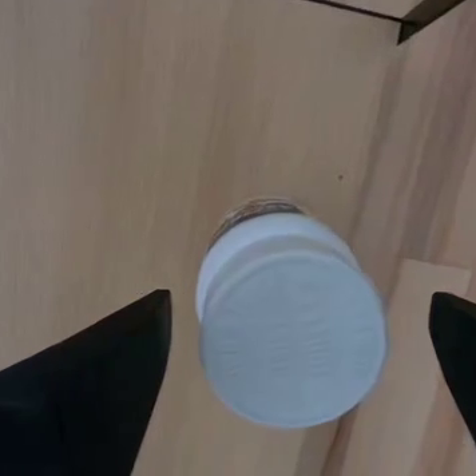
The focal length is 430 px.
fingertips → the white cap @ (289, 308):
1.7 cm
